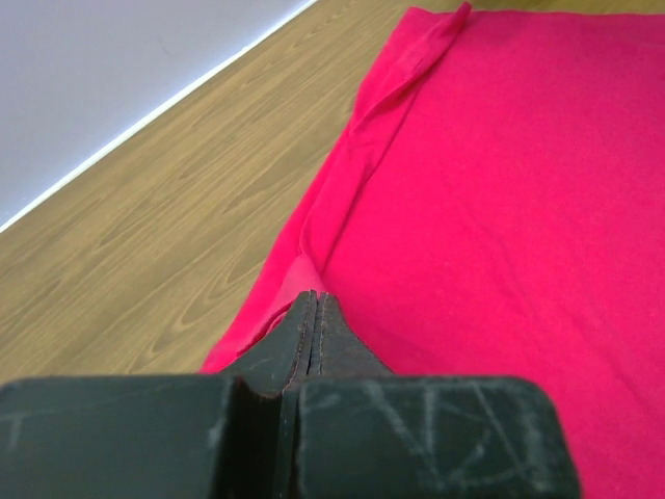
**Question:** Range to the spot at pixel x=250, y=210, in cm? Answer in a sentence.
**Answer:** The spot at pixel x=250, y=210 has a depth from the camera of 43.7 cm.

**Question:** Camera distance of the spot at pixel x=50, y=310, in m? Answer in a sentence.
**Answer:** In this image, the depth of the spot at pixel x=50, y=310 is roughly 0.430 m.

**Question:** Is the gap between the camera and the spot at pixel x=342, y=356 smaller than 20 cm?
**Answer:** Yes.

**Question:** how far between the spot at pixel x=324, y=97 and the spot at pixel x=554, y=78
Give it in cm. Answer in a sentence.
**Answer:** The distance of the spot at pixel x=324, y=97 from the spot at pixel x=554, y=78 is about 26.0 cm.

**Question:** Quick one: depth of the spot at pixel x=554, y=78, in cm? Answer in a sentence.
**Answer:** The distance from the camera to the spot at pixel x=554, y=78 is 43.2 cm.

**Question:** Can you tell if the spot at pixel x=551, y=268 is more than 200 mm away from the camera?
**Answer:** Yes.

